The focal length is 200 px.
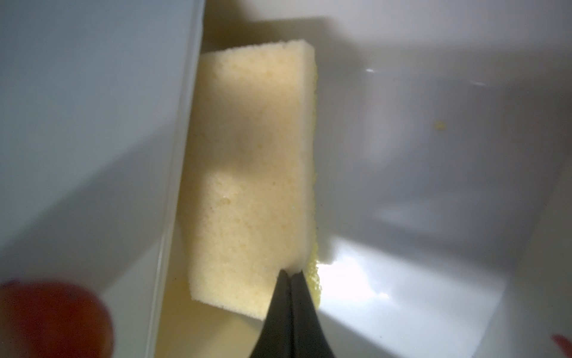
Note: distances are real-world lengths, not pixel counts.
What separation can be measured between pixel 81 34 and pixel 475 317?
17.9cm

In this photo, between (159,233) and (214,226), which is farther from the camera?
(214,226)

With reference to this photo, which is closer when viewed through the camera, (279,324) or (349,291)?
(279,324)

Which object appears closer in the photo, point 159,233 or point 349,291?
point 159,233

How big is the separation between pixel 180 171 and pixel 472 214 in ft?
0.434

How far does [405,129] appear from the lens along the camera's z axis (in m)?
0.104

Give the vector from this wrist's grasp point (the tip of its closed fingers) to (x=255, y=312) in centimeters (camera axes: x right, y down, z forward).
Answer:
(-1.6, 1.4, 0.3)

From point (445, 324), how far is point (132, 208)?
151 mm

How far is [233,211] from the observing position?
0.099 m

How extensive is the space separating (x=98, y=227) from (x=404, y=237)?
13.1cm

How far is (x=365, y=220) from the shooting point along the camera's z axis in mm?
116

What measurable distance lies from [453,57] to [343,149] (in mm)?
61

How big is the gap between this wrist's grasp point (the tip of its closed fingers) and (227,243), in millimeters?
35

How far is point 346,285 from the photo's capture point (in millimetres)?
124

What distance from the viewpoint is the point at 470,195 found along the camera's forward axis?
0.095 m

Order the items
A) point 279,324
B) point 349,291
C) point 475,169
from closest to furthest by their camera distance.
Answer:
1. point 279,324
2. point 475,169
3. point 349,291

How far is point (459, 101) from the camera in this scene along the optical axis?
9.4 cm

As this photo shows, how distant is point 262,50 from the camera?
85 millimetres

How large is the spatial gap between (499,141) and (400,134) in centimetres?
3.9

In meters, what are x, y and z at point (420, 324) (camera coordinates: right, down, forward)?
(0.073, 0.077, 0.108)

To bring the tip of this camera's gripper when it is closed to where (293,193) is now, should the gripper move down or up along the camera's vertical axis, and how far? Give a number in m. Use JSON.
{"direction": "up", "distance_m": 0.042}

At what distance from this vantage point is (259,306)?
9.6 cm

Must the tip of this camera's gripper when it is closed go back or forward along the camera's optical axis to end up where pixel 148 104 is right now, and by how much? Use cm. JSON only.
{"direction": "back", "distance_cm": 3.4}

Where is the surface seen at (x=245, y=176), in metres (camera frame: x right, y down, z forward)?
(-0.019, 0.002, 0.095)

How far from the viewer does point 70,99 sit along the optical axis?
0.049 m

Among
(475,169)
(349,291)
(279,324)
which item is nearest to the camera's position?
(279,324)

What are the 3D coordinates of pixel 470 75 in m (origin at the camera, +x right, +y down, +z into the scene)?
(0.084, -0.040, 0.090)
